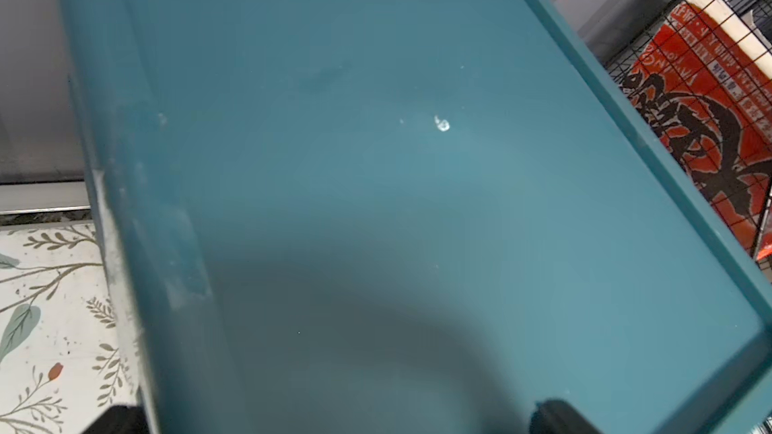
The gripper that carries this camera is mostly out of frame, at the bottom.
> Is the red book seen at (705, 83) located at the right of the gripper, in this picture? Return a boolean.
true
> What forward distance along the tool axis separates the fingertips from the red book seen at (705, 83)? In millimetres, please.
224 millimetres ahead.
